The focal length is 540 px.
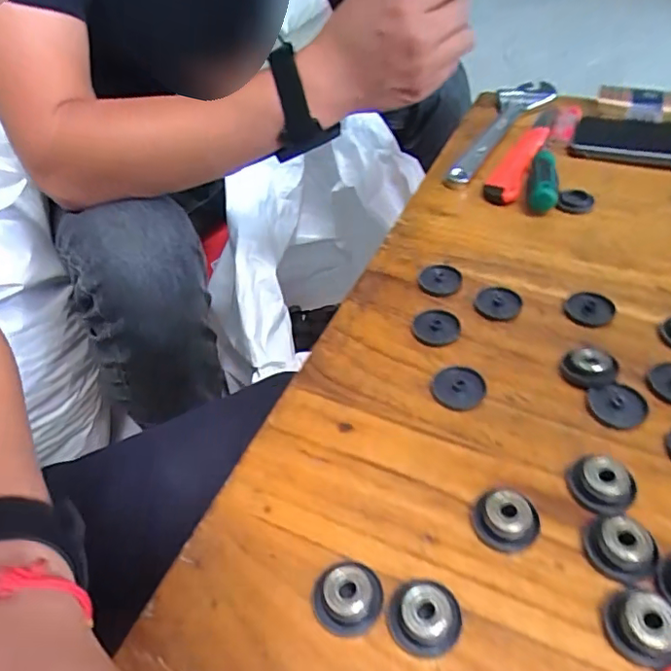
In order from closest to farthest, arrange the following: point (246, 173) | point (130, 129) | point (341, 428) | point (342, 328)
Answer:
point (341, 428) → point (342, 328) → point (130, 129) → point (246, 173)

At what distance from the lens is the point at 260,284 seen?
638 mm

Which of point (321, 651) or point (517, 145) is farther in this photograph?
point (517, 145)

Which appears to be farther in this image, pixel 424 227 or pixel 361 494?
pixel 424 227

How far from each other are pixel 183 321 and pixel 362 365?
20.8cm

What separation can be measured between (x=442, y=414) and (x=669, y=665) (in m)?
0.154

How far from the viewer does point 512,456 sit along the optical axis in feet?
1.008

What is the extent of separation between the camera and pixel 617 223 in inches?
17.77

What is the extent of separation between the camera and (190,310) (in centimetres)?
49.9

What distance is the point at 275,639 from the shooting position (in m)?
0.248

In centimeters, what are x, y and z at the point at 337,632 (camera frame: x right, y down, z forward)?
(0.1, 13.6, 24.9)

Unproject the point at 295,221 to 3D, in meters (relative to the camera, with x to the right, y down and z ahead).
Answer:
(-0.055, -0.155, 0.740)

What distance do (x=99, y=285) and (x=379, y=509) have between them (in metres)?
0.325

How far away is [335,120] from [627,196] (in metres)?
0.262

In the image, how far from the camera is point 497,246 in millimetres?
435

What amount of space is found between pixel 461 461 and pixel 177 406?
0.351 metres

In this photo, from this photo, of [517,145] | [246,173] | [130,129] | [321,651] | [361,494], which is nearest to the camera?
[321,651]

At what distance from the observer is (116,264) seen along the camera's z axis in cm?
47.2

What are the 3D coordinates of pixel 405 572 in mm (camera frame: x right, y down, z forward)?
(34, 116, 266)

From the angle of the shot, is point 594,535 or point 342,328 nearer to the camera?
point 594,535

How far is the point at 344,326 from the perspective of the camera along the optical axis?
0.384 m

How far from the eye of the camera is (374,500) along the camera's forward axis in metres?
0.292

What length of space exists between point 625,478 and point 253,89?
0.362 m
